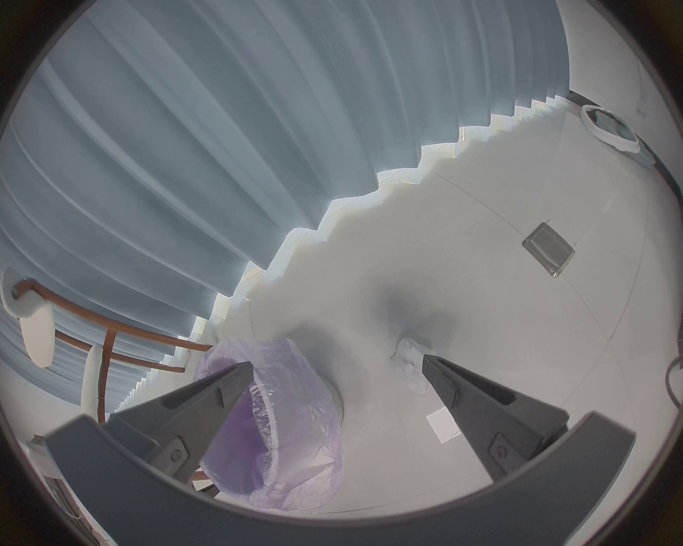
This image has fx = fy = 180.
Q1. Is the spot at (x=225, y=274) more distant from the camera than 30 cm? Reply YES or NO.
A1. YES

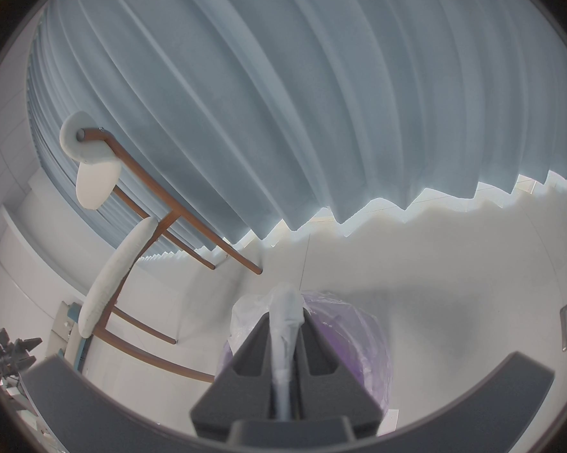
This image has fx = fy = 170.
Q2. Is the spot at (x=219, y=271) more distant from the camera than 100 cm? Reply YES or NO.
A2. NO

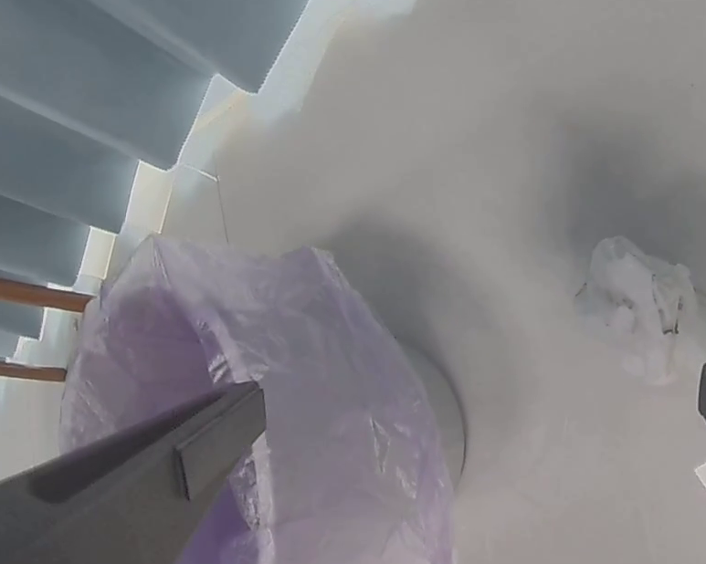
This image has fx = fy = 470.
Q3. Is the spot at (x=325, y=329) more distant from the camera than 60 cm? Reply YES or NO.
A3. NO

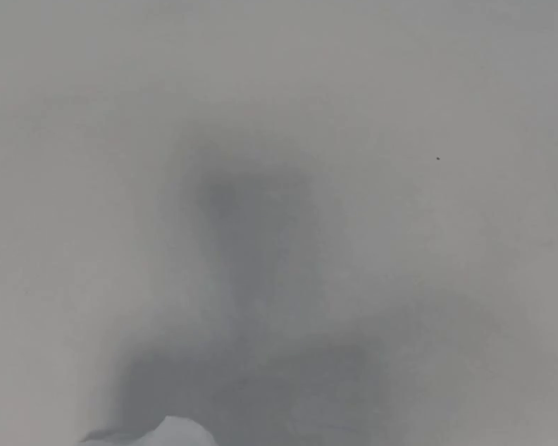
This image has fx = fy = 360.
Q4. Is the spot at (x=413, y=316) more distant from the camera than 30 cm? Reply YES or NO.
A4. NO

